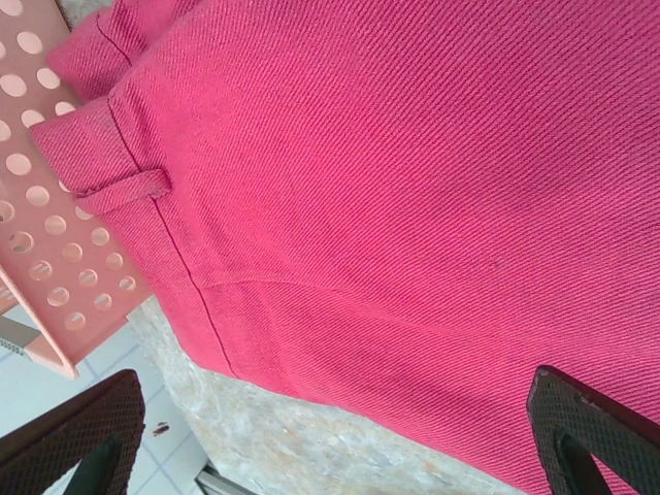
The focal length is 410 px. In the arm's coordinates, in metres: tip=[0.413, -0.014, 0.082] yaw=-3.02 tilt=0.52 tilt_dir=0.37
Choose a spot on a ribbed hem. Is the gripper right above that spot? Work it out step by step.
Ribbed hem: at (88, 61)
Spot straight below the gripper: (429, 245)
Offset right in the picture: about -0.155 m
Offset up in the picture: about 0.055 m
Picture right, in the arm's axes = (cos(yaw), sin(yaw)) = (cos(-3.02), sin(-3.02)) = (-0.993, -0.121)
Picture up, in the arm's axes = (-sin(yaw), cos(yaw)) = (0.121, -0.993)
Move = offset right * picture right + offset up * picture up = -0.155 * (-0.993, -0.121) + 0.055 * (0.121, -0.993) = (0.161, -0.036) m
Target = tip + move = (0.413, -0.014) + (0.161, -0.036) = (0.574, -0.050) m
Length of the move = sqrt(0.161^2 + (-0.036)^2) = 0.165 m
Lined up (within 0.02 m)? 0.165 >= 0.02, so no
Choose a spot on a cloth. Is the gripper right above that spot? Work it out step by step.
Cloth: at (384, 206)
Spot straight below the gripper: (429, 245)
Offset right in the picture: about -0.018 m
Offset up in the picture: about 0.012 m
Picture right, in the arm's axes = (cos(yaw), sin(yaw)) = (cos(-3.02), sin(-3.02)) = (-0.993, -0.121)
Picture up, in the arm's axes = (-sin(yaw), cos(yaw)) = (0.121, -0.993)
Move = offset right * picture right + offset up * picture up = -0.018 * (-0.993, -0.121) + 0.012 * (0.121, -0.993) = (0.019, -0.010) m
Target = tip + move = (0.413, -0.014) + (0.019, -0.010) = (0.432, -0.024) m
Length of the move = sqrt(0.019^2 + (-0.010)^2) = 0.021 m
Lined up (within 0.02 m)? 0.021 >= 0.02, so no
